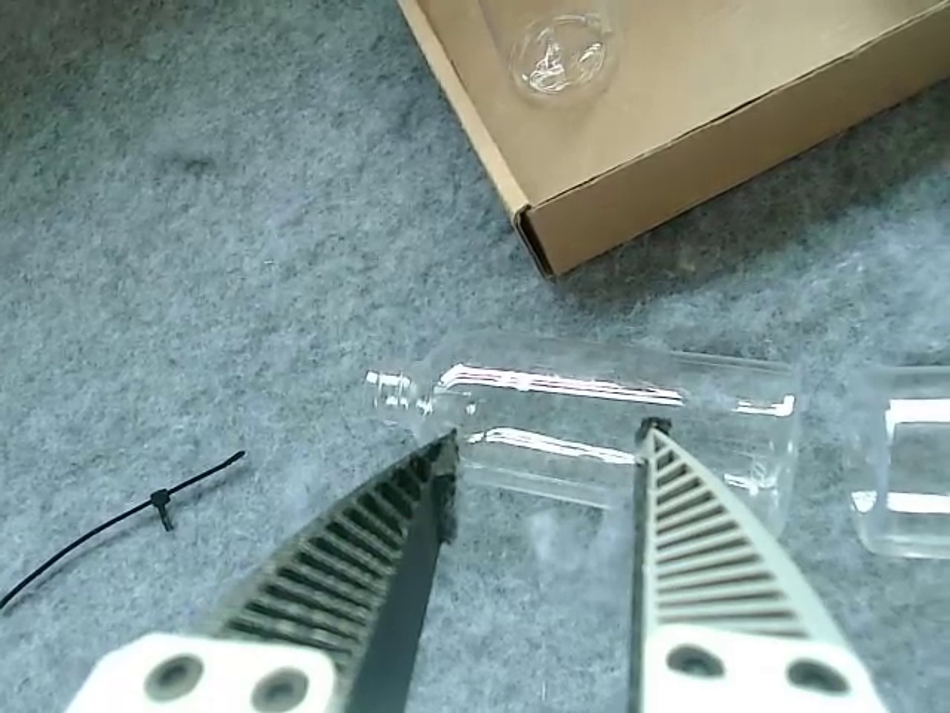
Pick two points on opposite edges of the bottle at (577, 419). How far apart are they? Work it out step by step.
Physical span ≈ 12.6 cm
Edge pixels: (369, 390), (795, 450)
Apparent span = √((795 − 369)² + (450 − 390)²) = 430 px
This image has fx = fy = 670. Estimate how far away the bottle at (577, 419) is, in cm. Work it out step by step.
Distance = focal length × physical span ÷ apparent span = 670 × 12.6 ÷ 430 = 19.6 cm
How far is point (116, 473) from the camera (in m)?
0.240
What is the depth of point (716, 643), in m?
0.075
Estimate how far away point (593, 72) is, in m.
0.227
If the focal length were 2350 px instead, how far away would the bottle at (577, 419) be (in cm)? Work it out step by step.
Distance = focal length × physical span ÷ apparent span = 2350 × 12.6 ÷ 430 = 68.9 cm
